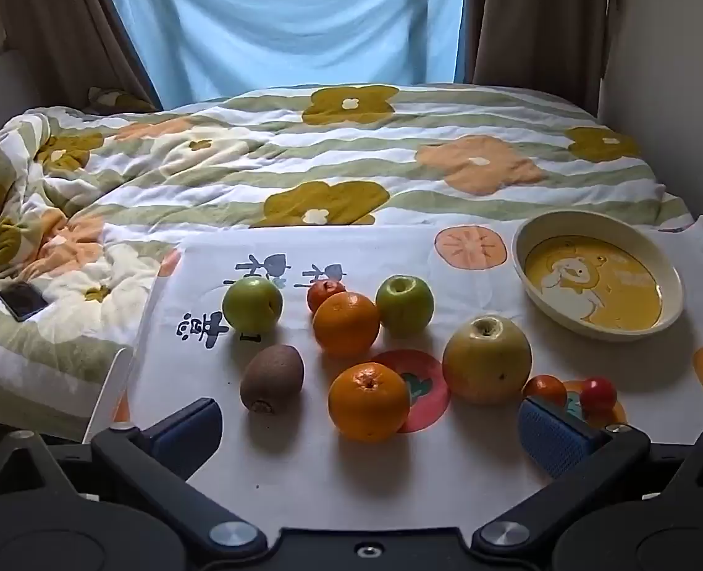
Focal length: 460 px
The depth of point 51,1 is 47 inches.
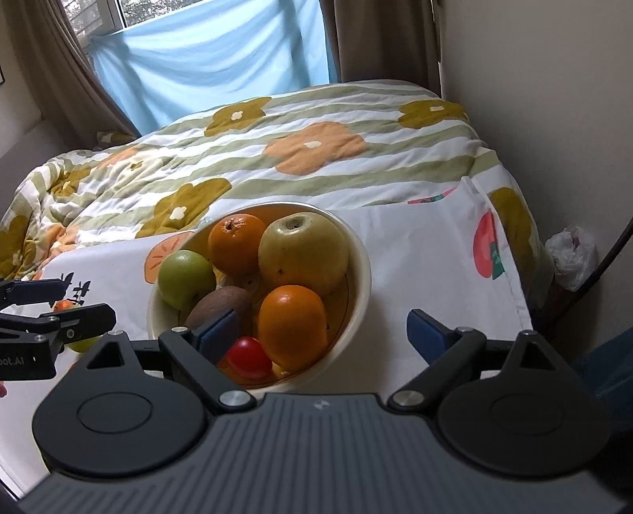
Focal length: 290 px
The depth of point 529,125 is 25 inches.
